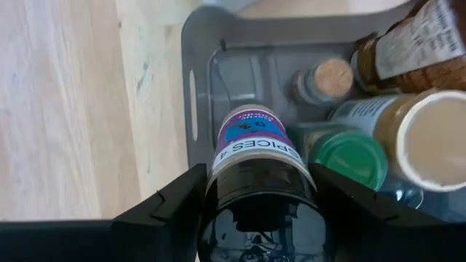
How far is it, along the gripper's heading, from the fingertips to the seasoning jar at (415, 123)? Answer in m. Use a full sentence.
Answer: Moving straight along its axis, the tool tip reaches the level of the seasoning jar at (415, 123) after 0.029 metres.
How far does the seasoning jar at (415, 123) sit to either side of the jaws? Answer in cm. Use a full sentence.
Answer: I need to move sideways to line up with the seasoning jar at (415, 123), and the move is 9.1 centimetres right.
